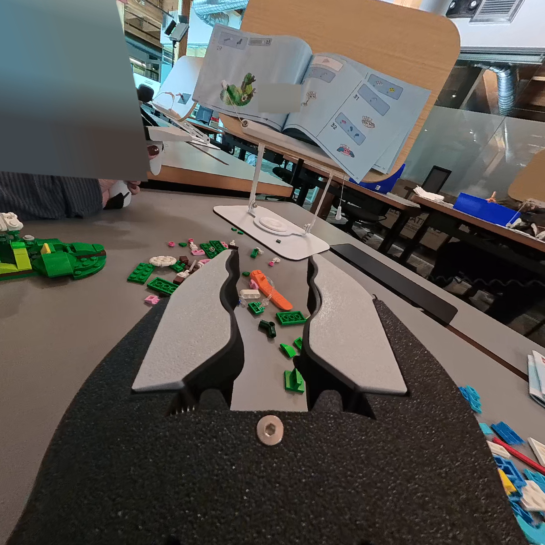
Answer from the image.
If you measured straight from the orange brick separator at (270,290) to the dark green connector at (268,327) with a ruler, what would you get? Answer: Approx. 65 millimetres
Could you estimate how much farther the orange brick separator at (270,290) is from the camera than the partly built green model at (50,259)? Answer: Approx. 82 millimetres
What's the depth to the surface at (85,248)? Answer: Approx. 229 millimetres
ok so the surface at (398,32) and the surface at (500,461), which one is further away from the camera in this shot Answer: The surface at (398,32)
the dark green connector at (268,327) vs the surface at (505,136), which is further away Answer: The surface at (505,136)
